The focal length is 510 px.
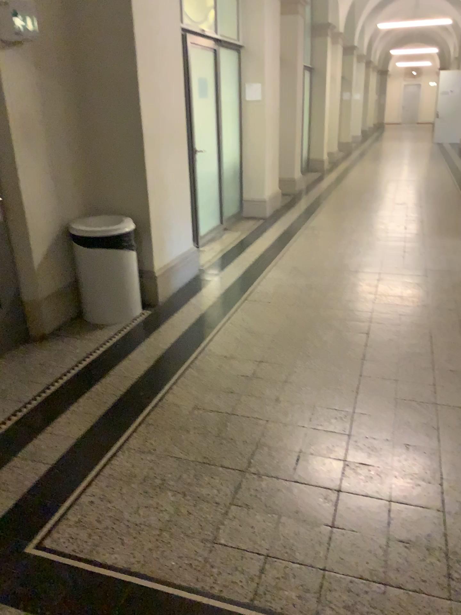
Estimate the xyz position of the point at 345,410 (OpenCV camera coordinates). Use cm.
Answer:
(60, 57, 264)

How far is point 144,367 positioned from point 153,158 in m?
1.73

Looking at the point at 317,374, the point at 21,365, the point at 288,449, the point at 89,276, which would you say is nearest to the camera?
the point at 288,449

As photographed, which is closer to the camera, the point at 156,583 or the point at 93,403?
the point at 156,583

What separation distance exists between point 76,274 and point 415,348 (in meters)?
2.42

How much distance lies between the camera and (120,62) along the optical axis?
3.58m

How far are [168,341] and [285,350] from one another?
0.80m

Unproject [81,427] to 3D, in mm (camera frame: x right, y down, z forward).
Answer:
(-739, 634, 2551)

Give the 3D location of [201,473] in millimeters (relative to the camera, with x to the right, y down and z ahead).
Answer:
(-121, 751, 2221)

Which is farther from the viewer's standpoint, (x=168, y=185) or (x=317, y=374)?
(x=168, y=185)

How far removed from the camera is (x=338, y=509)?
78.8 inches

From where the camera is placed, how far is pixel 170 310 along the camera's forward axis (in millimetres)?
4008

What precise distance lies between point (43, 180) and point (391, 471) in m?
2.79

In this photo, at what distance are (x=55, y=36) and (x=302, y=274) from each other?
2.72 meters

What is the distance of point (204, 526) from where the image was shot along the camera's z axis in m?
1.94

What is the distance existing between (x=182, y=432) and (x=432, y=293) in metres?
2.60

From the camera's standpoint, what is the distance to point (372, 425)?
99.1 inches

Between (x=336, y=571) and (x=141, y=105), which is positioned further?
(x=141, y=105)

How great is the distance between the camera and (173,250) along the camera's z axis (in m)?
4.41

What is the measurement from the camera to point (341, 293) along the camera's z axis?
4.23m

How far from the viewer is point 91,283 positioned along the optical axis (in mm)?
3701

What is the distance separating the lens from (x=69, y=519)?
78.0 inches

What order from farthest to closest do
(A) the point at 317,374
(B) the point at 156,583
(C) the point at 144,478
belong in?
1. (A) the point at 317,374
2. (C) the point at 144,478
3. (B) the point at 156,583
